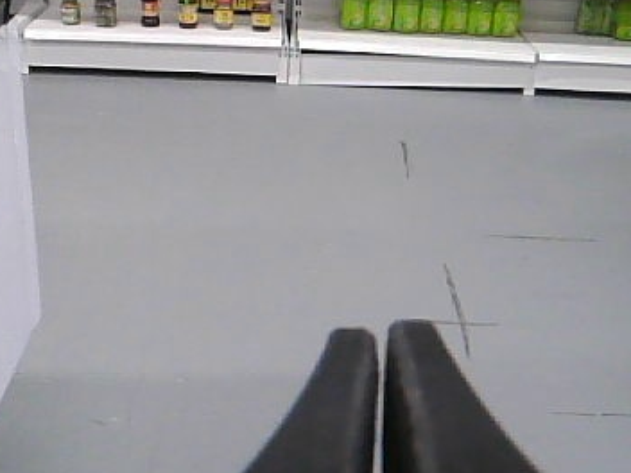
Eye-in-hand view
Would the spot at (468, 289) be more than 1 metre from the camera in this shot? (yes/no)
yes
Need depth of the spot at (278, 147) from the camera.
2.68 metres
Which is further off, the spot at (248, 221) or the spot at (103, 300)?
the spot at (248, 221)
